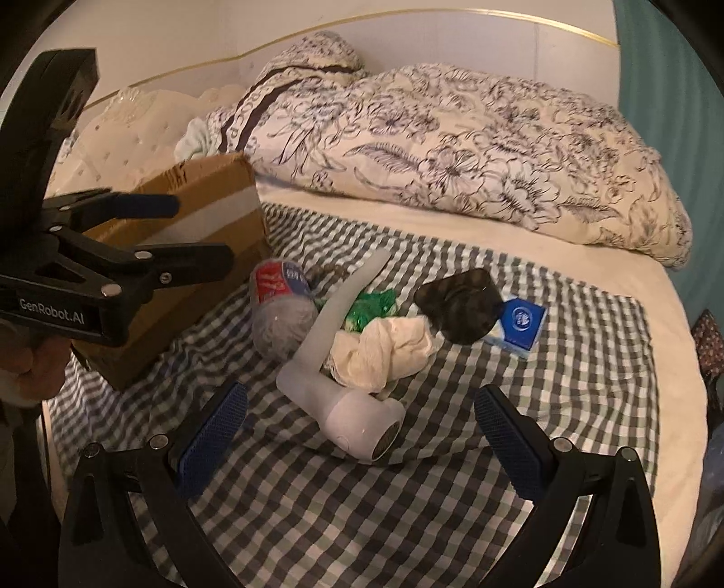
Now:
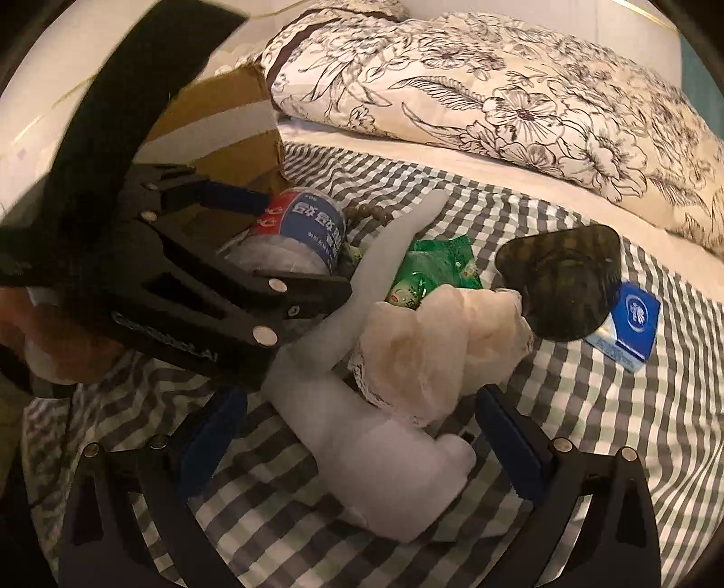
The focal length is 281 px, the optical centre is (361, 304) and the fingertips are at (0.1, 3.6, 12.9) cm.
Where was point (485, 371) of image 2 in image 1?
[405, 366]
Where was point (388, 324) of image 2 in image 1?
[345, 342]
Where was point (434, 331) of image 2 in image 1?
[370, 344]
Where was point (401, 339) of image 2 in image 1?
[353, 350]
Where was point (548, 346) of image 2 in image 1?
[456, 348]
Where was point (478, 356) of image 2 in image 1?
[399, 357]
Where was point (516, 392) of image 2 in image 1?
[435, 377]
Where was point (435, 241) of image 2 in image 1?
[372, 294]
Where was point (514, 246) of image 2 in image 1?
[432, 285]
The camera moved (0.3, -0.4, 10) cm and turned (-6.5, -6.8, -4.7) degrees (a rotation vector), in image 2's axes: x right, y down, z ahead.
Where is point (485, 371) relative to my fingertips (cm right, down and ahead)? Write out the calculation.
Same point in image 1: (405, 366)
Lens distortion: too large to triangulate
Depth by eye: about 11.6 cm
Right of the camera: about 5.7 cm
Down from the camera: about 3.1 cm
From the fingertips = (right, down, depth) - fingertips = (5.7, 3.1, 11.6) - (0.1, 3.6, 12.9) = (5.6, -0.5, -1.3) cm
Between the fingers? no
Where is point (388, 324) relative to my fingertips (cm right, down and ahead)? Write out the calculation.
Same point in image 1: (345, 342)
Lens distortion: small
With the camera's turn undone = (345, 342) rotated by (6.5, 6.8, 4.7) degrees = (377, 310)
Shift in y = 310 - 324 = -14 px
Pixels from centre = 310 - 304 = 6 px
Depth = (focal length * move down - pixels from centre * move ahead) / shift = (281 * (-0.4) - 6 * 10) / (-14) = (-112.4 - 60) / (-14) = -172.4 / (-14) = 12.3 cm
Right of the camera = (x - centre x) * depth / focal length = (388 - 361) * 12.3 / 281 = 1.2 cm
Down from the camera = (y - centre y) * depth / focal length = (324 - 304) * 12.3 / 281 = 0.9 cm
From the fingertips = (right, down, depth) - fingertips = (1.2, 0.9, 12.3) - (0.1, 3.6, 12.9) = (1.1, -2.7, -0.6) cm
Between the fingers? no
